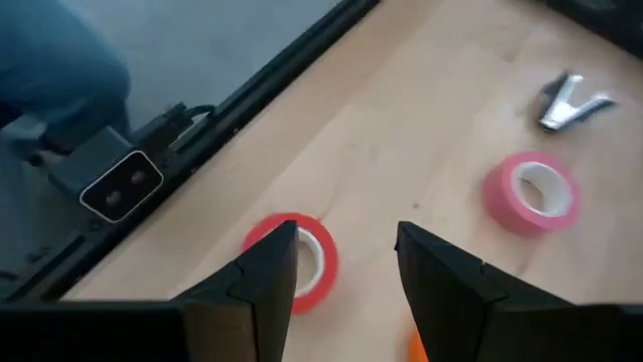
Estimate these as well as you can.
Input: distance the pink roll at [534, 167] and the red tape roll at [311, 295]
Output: 193 mm.
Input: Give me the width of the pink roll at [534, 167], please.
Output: 61 mm.
